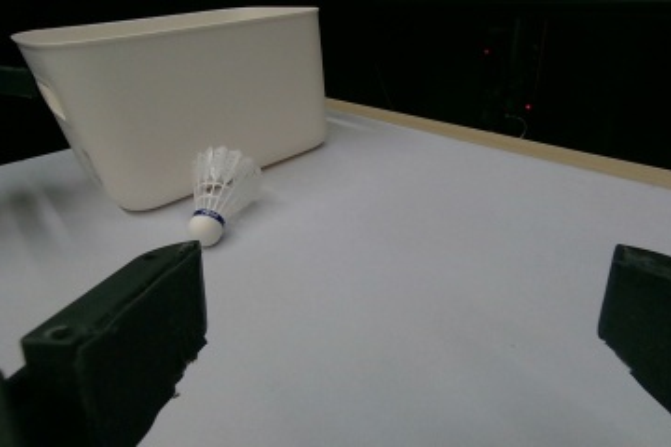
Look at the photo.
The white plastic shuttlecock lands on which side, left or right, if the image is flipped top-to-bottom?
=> left
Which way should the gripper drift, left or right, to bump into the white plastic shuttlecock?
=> left
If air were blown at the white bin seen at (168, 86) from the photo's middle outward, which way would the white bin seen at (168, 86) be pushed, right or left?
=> left
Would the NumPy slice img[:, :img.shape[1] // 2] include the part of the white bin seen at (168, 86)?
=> yes
